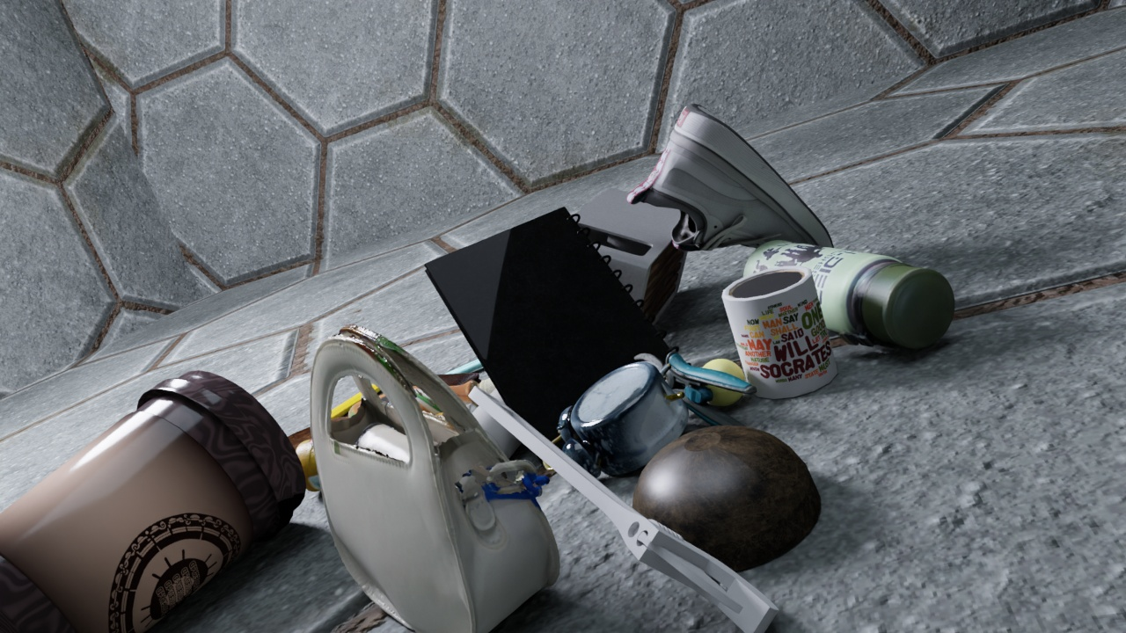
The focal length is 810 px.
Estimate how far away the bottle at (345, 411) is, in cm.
78.9
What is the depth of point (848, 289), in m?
0.703
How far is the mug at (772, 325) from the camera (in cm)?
69.3
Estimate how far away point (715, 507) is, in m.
0.491
